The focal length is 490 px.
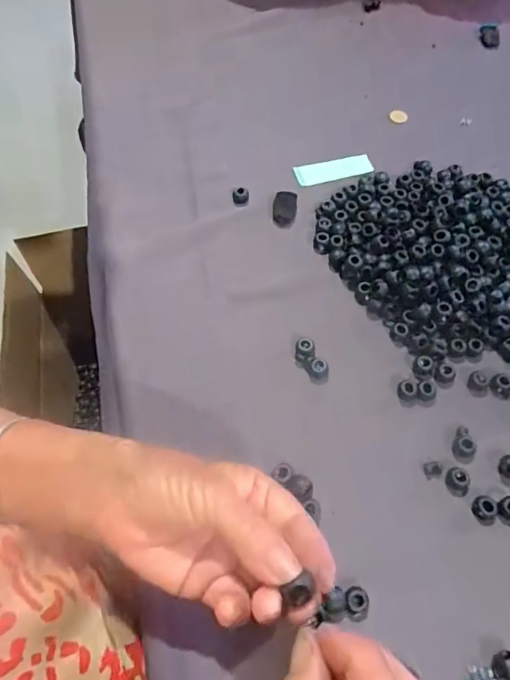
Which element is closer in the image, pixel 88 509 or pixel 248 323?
pixel 88 509

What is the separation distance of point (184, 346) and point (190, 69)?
485 mm

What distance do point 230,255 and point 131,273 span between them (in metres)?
0.088

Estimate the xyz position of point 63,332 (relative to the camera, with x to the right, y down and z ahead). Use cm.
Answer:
(-32.9, -1.6, 87.8)

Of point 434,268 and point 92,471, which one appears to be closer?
point 92,471

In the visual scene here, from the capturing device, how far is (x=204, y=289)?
42.9 cm

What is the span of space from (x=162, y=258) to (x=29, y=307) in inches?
15.33

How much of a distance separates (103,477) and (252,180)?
0.323 metres

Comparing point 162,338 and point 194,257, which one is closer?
point 162,338

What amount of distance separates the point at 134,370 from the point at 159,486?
14.6cm

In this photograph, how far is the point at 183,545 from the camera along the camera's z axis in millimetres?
268

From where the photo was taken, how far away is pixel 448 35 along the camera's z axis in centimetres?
57.0

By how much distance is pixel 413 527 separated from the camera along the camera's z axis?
13.84 inches

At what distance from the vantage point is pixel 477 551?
33.1 cm

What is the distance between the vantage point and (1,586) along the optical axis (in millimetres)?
242

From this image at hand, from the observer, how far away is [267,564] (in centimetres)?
23.2

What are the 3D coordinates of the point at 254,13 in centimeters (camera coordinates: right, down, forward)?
(-0.1, -41.8, 60.5)

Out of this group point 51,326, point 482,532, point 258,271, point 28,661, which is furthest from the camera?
point 51,326

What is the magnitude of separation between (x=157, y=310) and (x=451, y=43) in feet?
1.622

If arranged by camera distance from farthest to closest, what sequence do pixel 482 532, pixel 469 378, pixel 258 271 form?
pixel 258 271 → pixel 469 378 → pixel 482 532

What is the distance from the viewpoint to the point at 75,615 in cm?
29.3

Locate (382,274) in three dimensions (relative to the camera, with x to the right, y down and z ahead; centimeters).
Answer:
(10.8, -5.6, 40.5)

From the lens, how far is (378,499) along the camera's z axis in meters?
0.365
